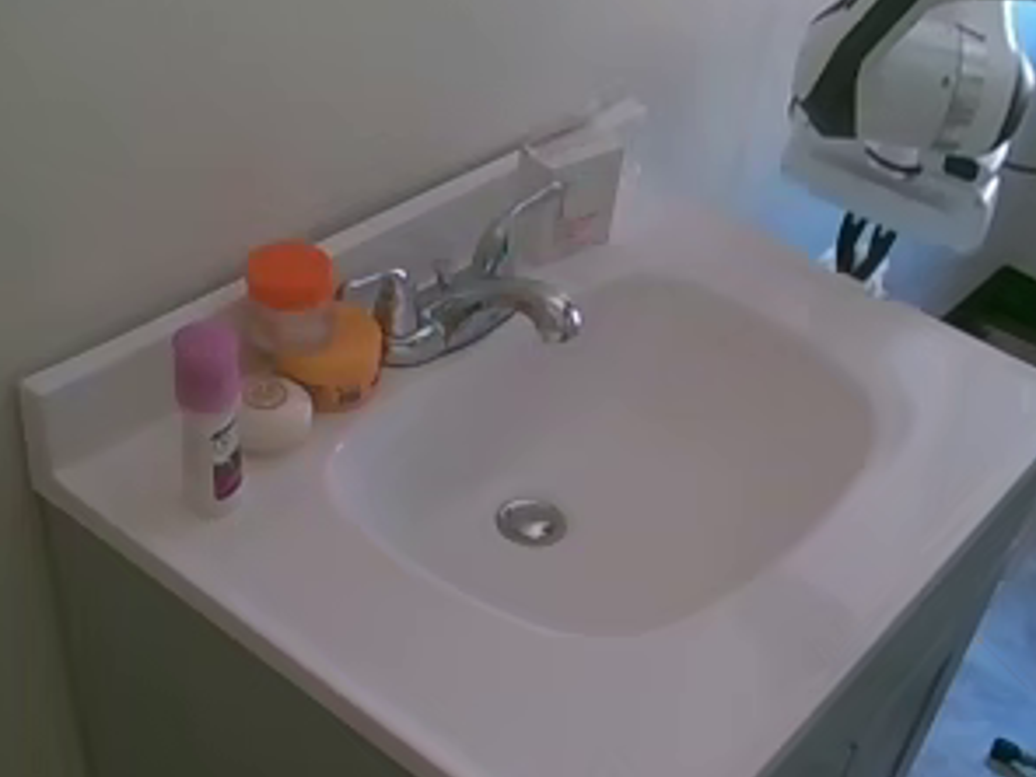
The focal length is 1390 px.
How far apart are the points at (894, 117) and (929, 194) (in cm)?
18.5
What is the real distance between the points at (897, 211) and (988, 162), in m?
0.097
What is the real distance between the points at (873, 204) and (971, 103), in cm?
20.8
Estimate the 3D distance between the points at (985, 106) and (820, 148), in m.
0.216
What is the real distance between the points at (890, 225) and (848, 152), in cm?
7.9
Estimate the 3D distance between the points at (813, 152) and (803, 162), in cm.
1.4
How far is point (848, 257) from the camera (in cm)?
130.1
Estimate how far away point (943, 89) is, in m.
1.039
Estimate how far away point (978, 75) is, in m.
1.039
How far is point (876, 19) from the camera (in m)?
0.970
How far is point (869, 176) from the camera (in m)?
1.234
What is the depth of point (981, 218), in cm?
120.3
